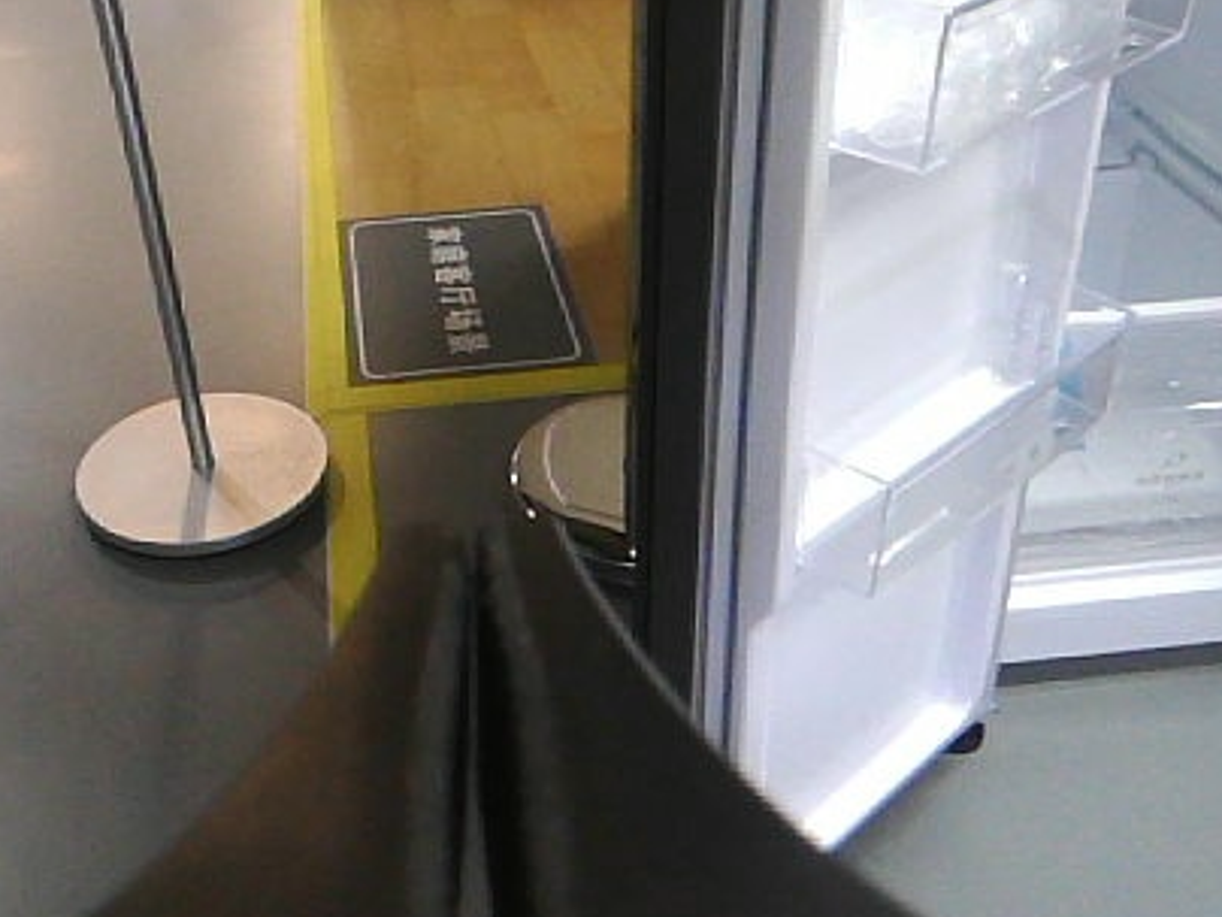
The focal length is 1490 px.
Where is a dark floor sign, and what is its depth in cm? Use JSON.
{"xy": [452, 292], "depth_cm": 199.4}
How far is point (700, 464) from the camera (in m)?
0.84
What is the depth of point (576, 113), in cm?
249.5
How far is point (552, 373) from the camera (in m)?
1.81
